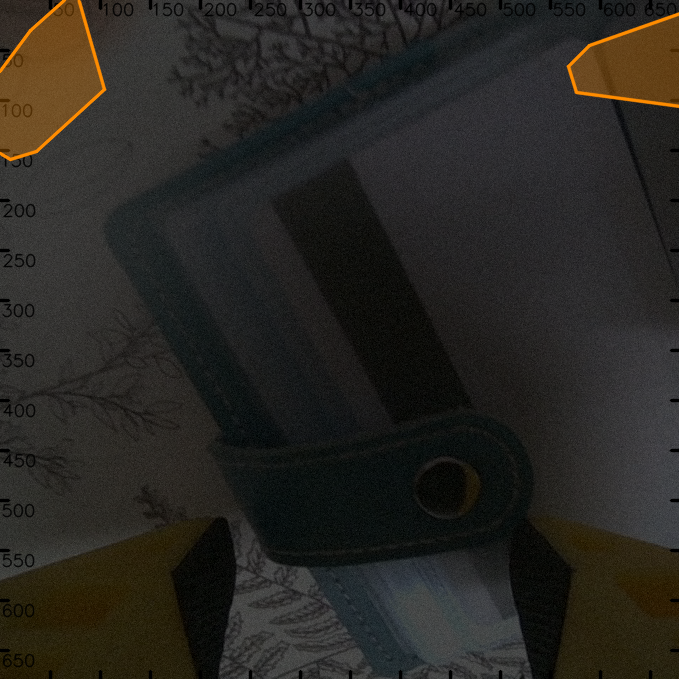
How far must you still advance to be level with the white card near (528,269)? About 1.3 cm, forward only.
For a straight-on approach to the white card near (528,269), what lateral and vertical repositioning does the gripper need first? About 2.4 cm to the right and 4.4 cm up.
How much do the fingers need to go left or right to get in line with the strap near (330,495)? Probably 0.7 cm to the left.
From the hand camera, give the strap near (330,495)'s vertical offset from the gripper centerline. A correction of 1.3 cm up.
